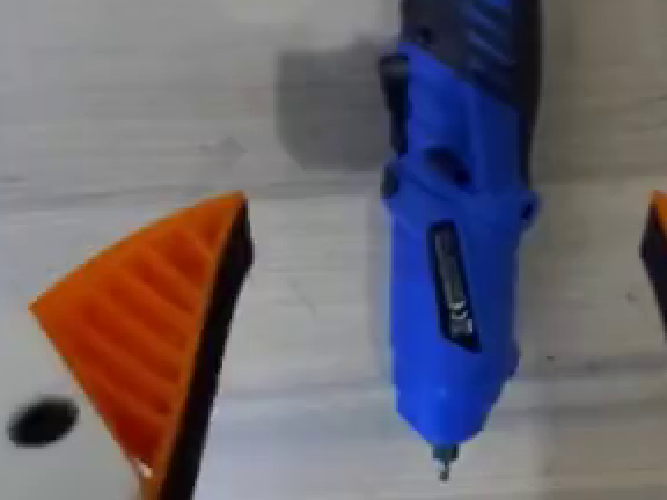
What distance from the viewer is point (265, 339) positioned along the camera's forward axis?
379 millimetres

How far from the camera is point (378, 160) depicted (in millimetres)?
349

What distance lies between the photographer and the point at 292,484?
15.87 inches

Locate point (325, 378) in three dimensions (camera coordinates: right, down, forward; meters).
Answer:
(-0.003, 0.057, 0.384)

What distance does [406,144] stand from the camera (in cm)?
30.8

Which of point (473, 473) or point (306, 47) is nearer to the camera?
point (306, 47)

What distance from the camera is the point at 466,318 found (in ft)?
1.045

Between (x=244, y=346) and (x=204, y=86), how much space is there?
114mm

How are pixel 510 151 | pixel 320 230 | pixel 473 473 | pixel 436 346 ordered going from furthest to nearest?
pixel 473 473 → pixel 320 230 → pixel 436 346 → pixel 510 151

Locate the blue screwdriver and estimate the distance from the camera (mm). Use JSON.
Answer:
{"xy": [455, 195], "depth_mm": 299}

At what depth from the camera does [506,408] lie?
38.5cm

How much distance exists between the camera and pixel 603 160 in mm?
344

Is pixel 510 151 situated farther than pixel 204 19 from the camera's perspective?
No

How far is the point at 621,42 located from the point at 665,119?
0.037 m

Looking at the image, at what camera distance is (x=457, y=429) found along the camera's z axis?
34.5 centimetres

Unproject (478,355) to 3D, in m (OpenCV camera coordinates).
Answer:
(0.057, 0.041, 0.328)

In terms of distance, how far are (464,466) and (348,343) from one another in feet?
0.271

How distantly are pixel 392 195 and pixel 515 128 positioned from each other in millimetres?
53
